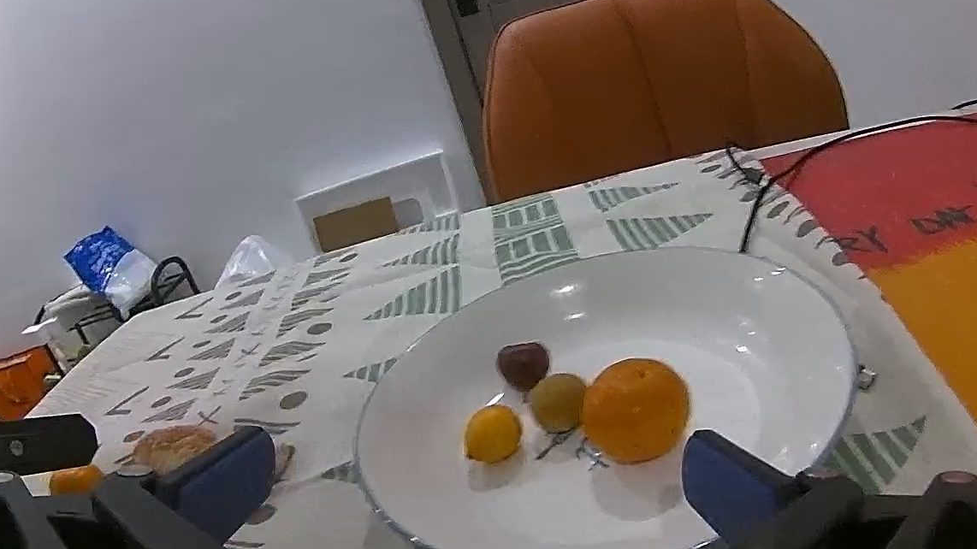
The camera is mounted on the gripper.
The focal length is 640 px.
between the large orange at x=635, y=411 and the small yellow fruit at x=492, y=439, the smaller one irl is the small yellow fruit.
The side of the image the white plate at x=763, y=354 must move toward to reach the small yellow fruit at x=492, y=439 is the left.
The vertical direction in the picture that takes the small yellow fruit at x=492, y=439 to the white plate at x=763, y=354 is up.
